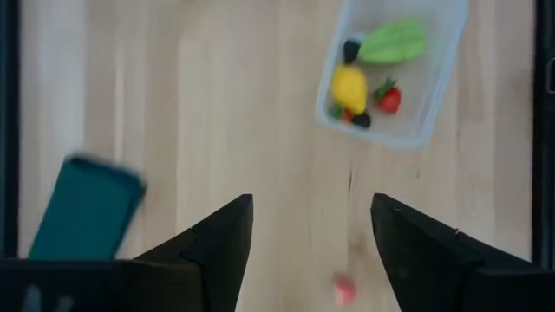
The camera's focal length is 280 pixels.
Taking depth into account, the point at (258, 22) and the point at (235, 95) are 10.6 centimetres apart.
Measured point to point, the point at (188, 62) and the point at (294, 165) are 20.2 centimetres apart.
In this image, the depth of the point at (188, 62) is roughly 38.5 centimetres.
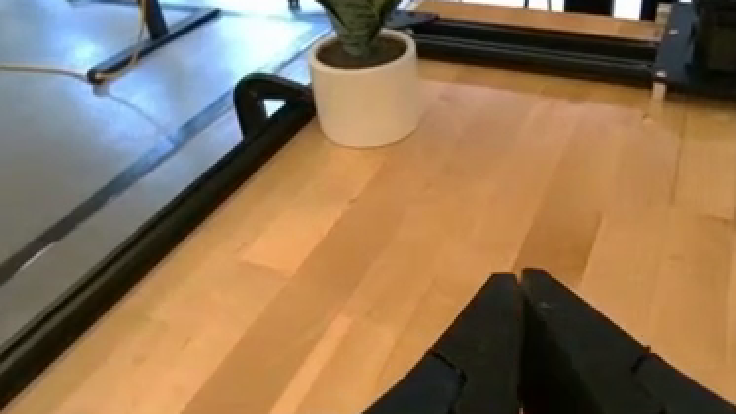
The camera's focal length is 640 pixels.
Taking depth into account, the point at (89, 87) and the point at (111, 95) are 13.5 centimetres apart.
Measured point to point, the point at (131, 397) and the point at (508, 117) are 38.5 centimetres apart.
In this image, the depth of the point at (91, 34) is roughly 322.3 centimetres.
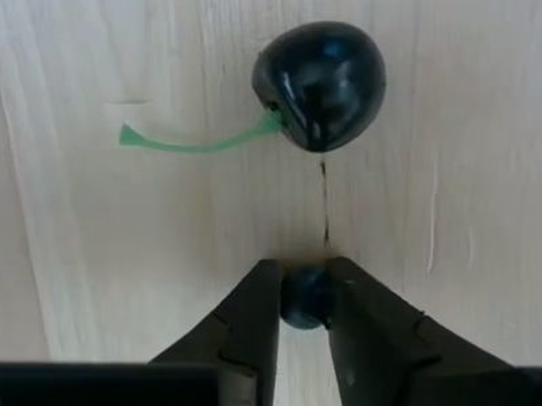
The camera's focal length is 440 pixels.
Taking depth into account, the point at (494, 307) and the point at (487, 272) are 1.0 centimetres apart.
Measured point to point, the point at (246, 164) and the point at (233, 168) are 0.3 centimetres apart.
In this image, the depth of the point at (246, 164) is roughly 9.7 centimetres.
